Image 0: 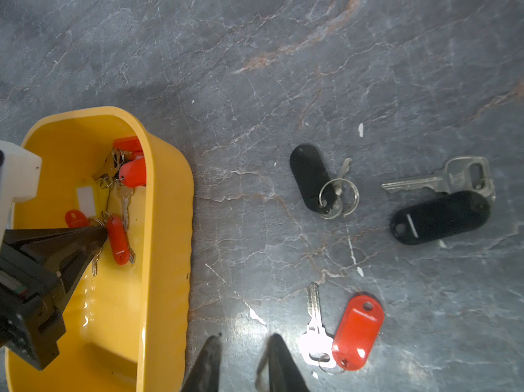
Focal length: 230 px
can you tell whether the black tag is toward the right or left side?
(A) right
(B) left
(A)
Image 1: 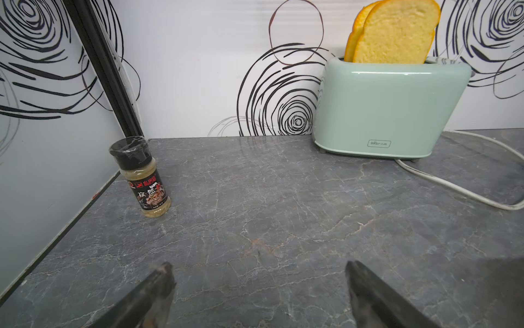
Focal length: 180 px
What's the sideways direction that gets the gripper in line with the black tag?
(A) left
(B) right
(A)
